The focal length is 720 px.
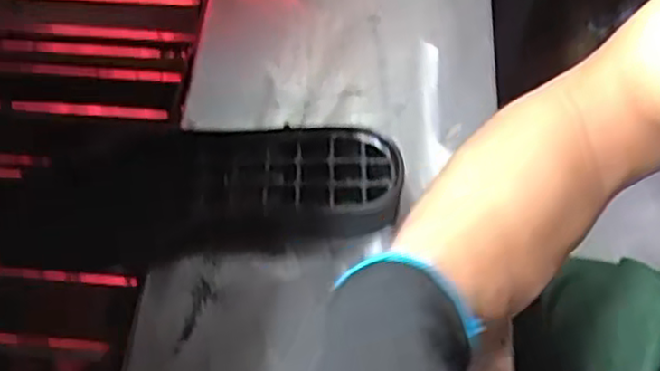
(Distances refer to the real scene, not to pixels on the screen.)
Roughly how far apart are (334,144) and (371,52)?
118 millimetres

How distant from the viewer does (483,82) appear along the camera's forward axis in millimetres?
543

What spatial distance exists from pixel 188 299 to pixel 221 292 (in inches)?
0.83

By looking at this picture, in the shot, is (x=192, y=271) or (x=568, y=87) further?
(x=192, y=271)

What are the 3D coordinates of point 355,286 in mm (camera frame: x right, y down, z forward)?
(10, 39, 275)

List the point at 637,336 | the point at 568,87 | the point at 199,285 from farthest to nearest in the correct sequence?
the point at 637,336 > the point at 199,285 > the point at 568,87

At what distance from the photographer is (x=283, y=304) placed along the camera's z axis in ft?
1.446

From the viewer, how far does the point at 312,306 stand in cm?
44.3

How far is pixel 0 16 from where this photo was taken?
0.827m

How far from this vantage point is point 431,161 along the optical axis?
508 millimetres

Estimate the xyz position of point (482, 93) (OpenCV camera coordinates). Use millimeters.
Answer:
(113, -68, 540)

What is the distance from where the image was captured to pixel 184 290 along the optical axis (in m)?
0.448

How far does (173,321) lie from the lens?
0.439 metres

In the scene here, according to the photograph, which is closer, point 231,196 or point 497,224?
point 497,224

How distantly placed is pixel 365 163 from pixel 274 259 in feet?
0.290

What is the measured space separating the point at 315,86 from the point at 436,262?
25.2 centimetres

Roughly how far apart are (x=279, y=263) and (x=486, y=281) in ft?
0.553

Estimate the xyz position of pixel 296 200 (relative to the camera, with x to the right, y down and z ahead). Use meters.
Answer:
(-0.022, 0.010, 0.464)

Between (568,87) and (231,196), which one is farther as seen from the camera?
(231,196)

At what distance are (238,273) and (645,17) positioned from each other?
0.272m

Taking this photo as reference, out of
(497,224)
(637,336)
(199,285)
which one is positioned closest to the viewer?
(497,224)

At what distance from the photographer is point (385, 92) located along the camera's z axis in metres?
0.547

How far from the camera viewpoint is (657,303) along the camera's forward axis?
52.1 cm
